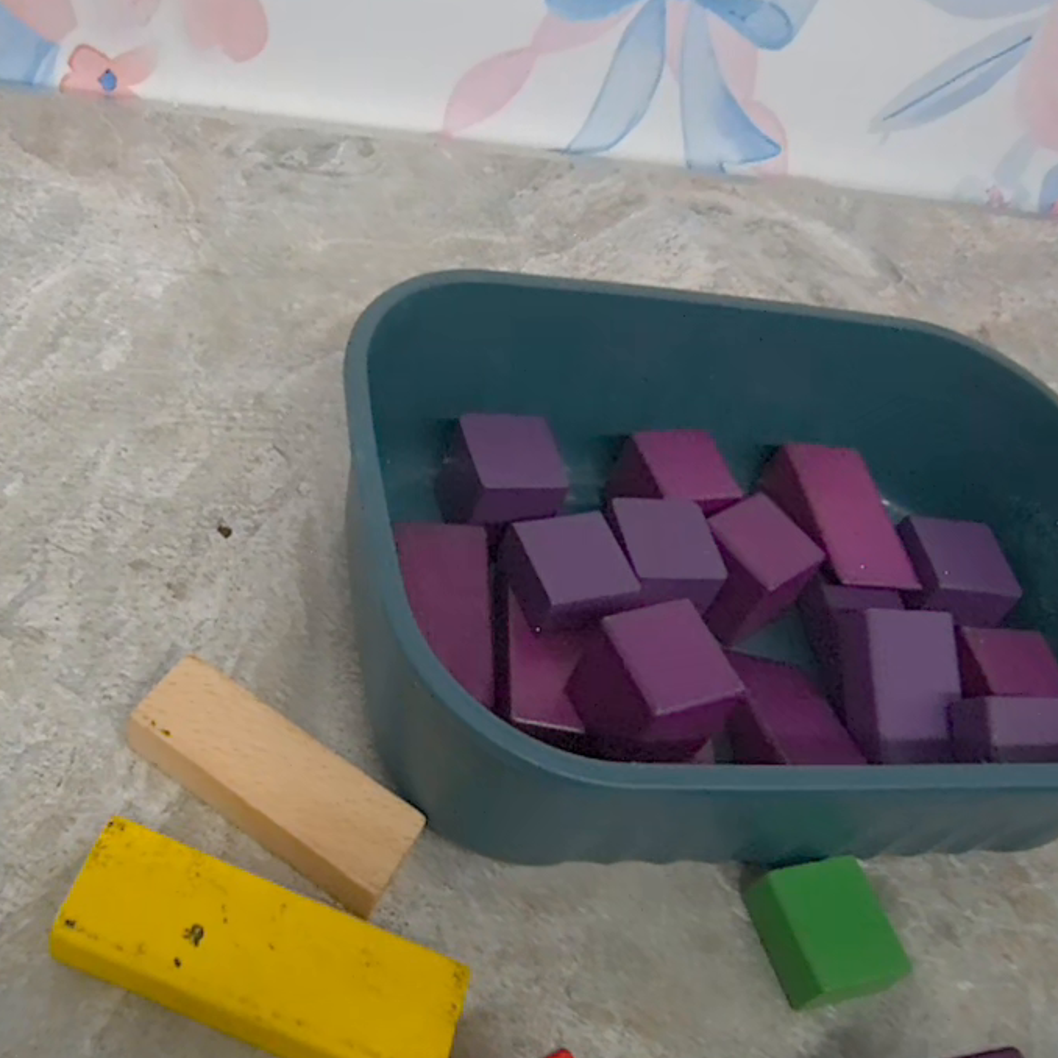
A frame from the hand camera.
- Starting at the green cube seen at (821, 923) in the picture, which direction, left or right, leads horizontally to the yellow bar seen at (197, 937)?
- left
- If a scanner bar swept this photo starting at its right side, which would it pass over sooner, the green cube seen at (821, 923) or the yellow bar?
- the green cube
